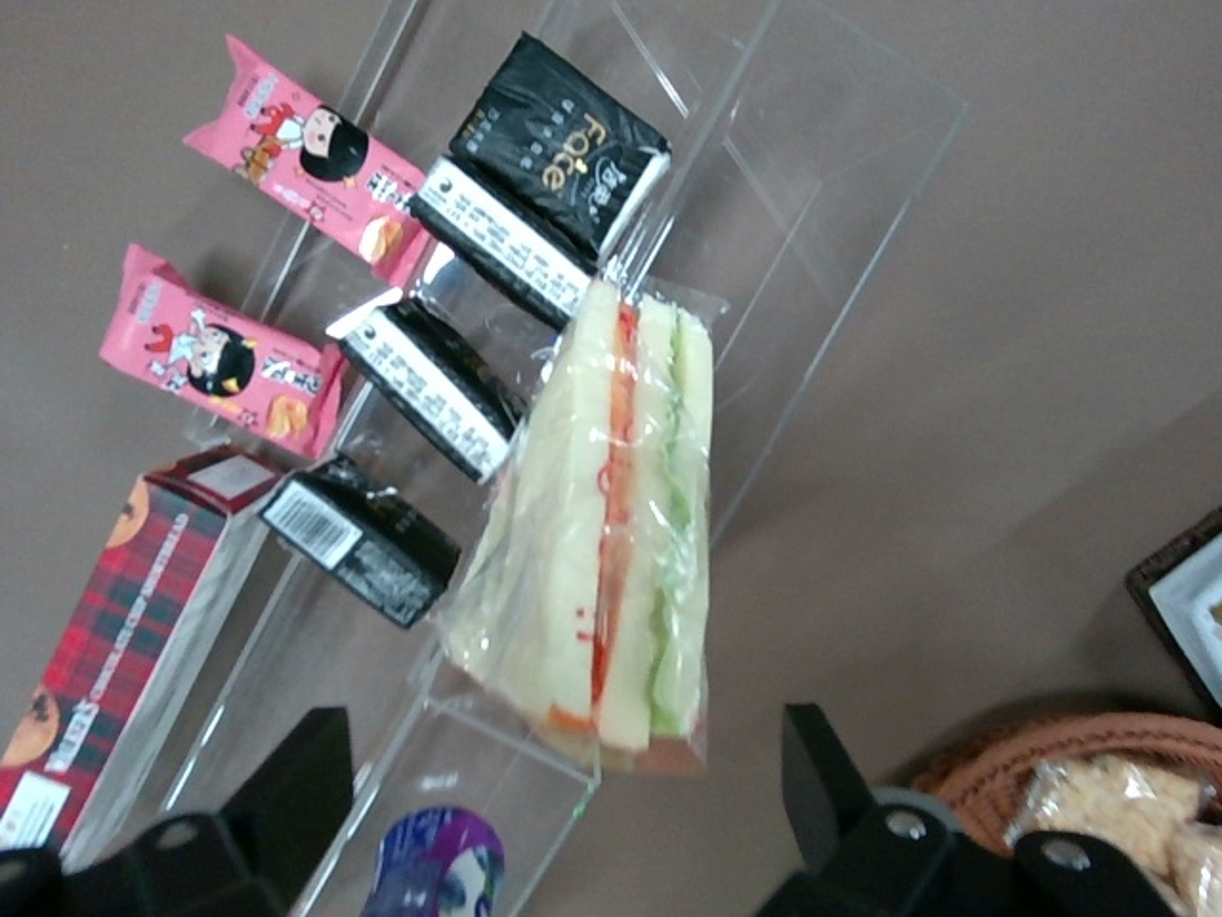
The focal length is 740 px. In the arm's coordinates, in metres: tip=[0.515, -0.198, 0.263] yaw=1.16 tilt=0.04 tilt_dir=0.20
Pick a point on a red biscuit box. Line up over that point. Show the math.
Red biscuit box: at (180, 549)
Spot straight below the gripper: (575, 685)
Offset right in the picture ≈ -0.174 m
Offset up in the picture ≈ -0.005 m, ignoring height (the point only appears above the landing spot because of the viewpoint)
Picture right, in the arm's axes = (cos(yaw), sin(yaw)) = (cos(1.16), sin(1.16)) = (0.399, 0.917)
Picture up, in the arm's axes = (-sin(yaw), cos(yaw)) = (-0.917, 0.399)
Move = offset right × picture right + offset up × picture up = -0.174 × (0.399, 0.917) + (-0.005) × (-0.917, 0.399) = (-0.065, -0.162) m
Target = tip + move = (0.515, -0.198) + (-0.065, -0.162) = (0.450, -0.360) m
Distance to move = √((-0.065)² + (-0.162)²) = 0.175 m
Lined up before the move (within 0.02 m)? 0.175 ≥ 0.02, so no
